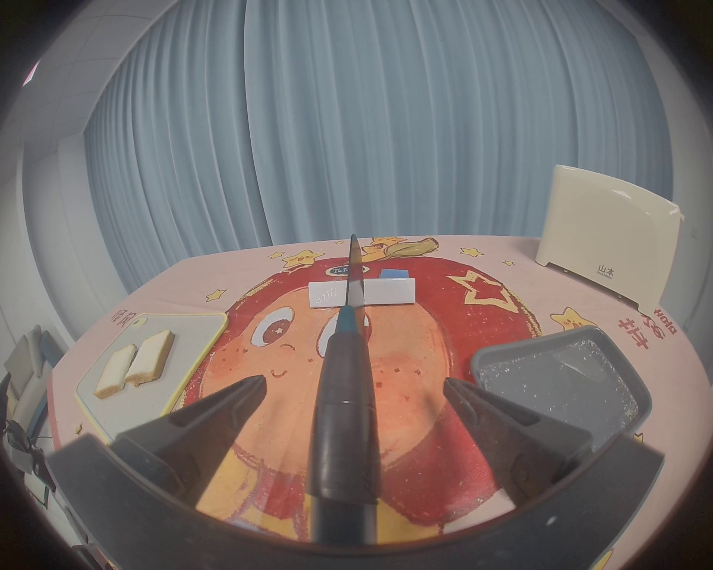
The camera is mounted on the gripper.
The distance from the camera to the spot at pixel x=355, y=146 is 0.71 m.
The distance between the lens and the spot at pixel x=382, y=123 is 0.65 m.
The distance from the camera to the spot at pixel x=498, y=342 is 0.14 m.
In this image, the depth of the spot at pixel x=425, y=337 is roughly 0.16 m.
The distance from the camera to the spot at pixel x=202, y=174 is 0.84 m.
